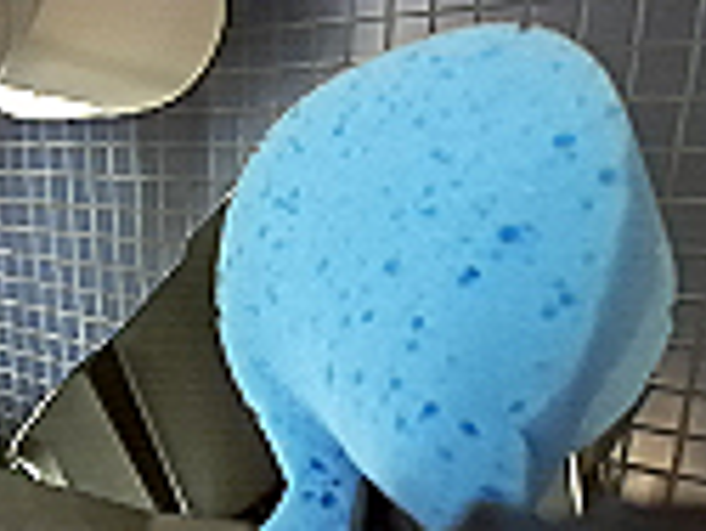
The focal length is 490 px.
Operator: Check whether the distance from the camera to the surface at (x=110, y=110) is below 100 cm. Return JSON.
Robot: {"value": true}
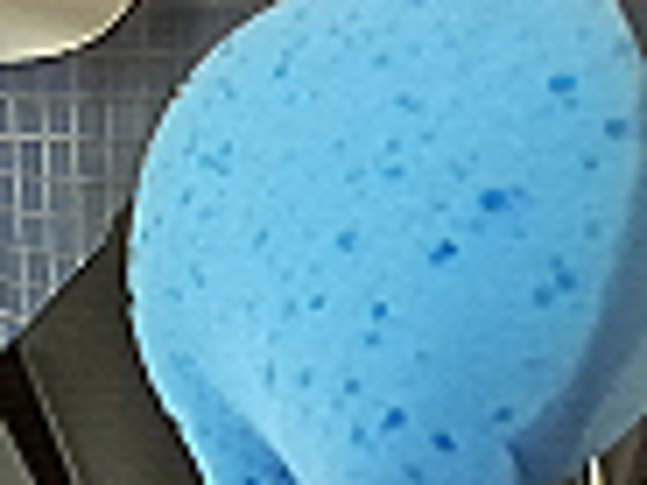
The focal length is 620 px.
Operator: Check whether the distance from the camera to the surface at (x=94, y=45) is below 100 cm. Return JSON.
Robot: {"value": true}
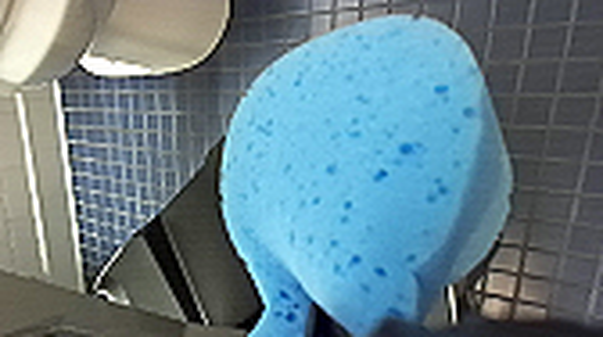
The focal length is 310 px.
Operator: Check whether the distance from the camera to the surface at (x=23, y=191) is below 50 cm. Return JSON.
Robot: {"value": false}
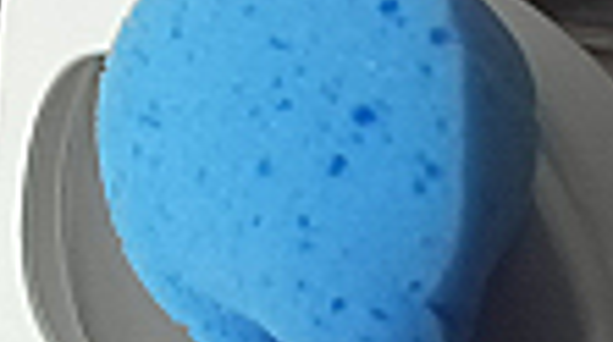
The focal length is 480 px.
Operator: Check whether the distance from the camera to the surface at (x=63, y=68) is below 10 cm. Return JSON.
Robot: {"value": false}
